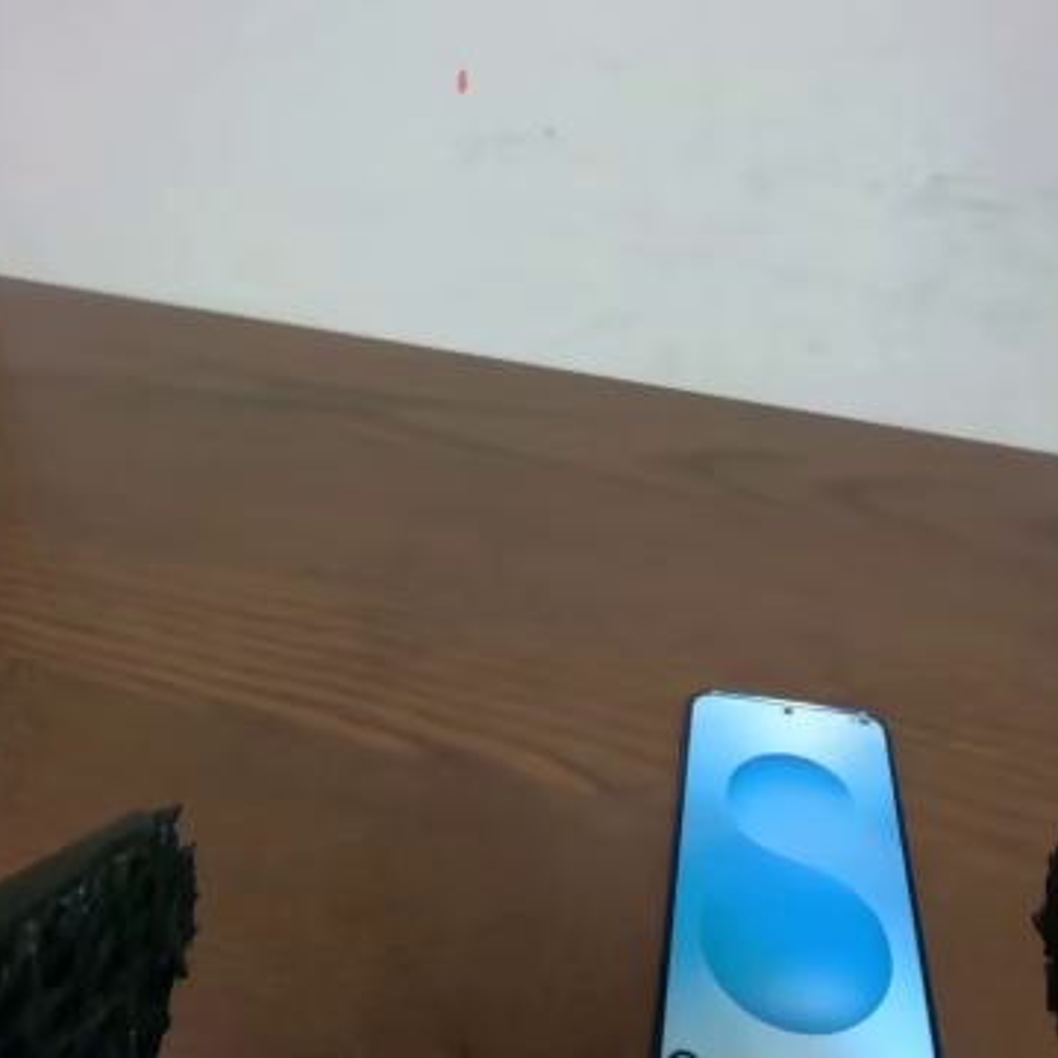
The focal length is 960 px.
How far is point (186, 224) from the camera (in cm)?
62.1
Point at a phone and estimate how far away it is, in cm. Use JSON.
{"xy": [792, 971], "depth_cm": 26.4}
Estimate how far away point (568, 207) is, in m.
0.576
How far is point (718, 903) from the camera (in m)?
0.282
